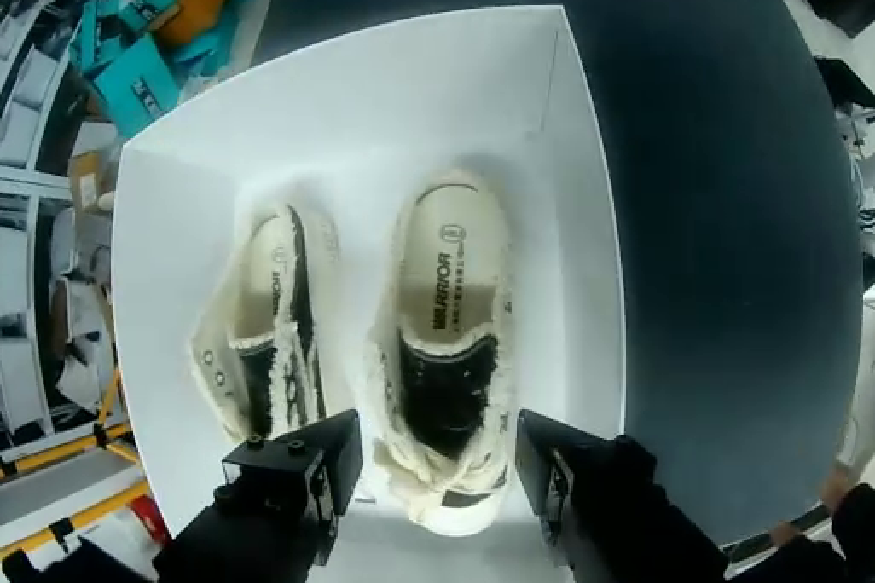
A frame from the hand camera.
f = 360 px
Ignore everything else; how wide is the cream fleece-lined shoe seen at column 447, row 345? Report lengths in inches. 3.1 inches
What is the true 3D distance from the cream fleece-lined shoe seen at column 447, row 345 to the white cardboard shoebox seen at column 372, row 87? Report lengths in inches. 6.0 inches
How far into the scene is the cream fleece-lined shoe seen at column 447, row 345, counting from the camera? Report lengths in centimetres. 18.8 centimetres
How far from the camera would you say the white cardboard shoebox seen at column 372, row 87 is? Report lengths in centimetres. 18.5 centimetres
